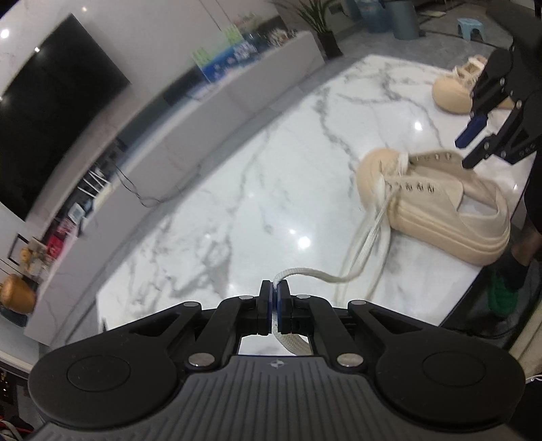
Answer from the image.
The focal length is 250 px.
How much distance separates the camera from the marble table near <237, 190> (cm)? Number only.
54.1
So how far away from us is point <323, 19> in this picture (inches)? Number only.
54.5
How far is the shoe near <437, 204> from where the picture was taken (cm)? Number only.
24.2
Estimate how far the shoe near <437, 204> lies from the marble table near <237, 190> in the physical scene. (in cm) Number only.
40.2
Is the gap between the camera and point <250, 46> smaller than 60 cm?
No.
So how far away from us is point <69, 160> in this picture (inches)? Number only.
47.5
